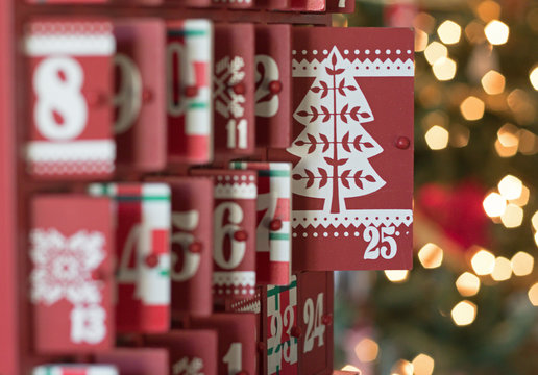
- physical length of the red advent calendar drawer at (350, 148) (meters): 0.12
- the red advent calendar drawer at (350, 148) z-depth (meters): 0.64
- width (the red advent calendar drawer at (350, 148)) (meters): 0.07
